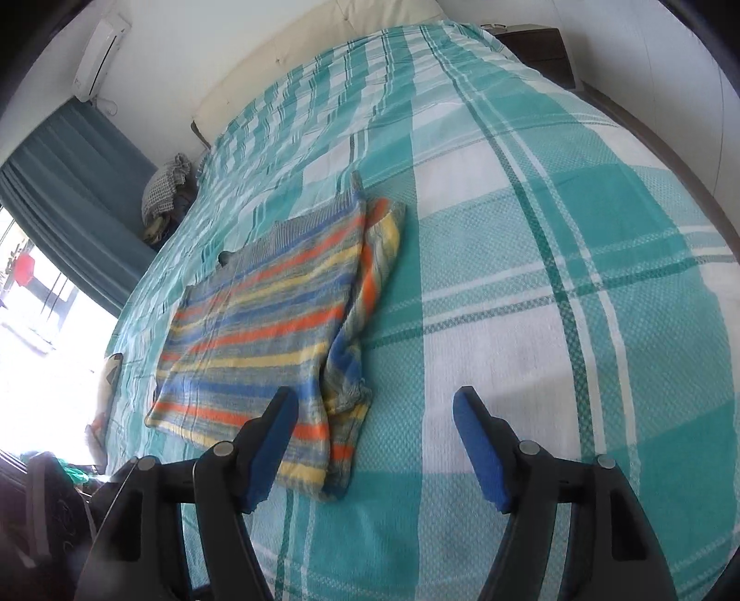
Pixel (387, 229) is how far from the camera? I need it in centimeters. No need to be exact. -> 20 centimeters
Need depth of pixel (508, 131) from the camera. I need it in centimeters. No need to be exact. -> 19 centimeters
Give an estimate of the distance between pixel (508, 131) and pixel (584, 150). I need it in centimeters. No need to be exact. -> 7 centimeters
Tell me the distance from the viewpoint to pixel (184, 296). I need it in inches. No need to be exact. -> 17 inches
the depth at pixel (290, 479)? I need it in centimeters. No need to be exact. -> 15 centimeters
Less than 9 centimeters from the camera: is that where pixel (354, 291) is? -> No
